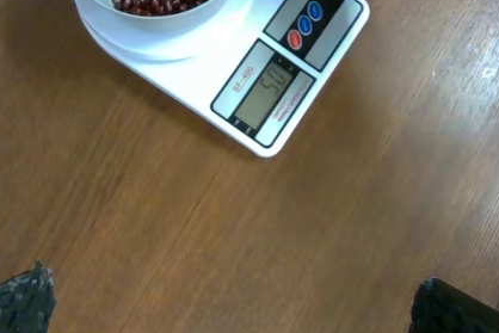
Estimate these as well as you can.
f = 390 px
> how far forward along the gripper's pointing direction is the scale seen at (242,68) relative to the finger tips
225 mm
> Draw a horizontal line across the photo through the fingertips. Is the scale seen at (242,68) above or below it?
above
